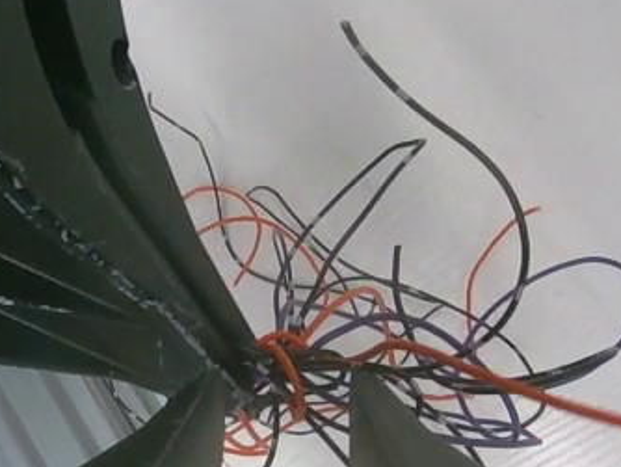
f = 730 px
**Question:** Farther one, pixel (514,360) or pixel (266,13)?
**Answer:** pixel (266,13)

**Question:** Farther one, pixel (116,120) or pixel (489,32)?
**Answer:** pixel (489,32)

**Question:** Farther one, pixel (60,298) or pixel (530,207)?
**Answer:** pixel (530,207)

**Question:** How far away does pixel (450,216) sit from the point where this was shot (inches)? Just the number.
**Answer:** 13.2

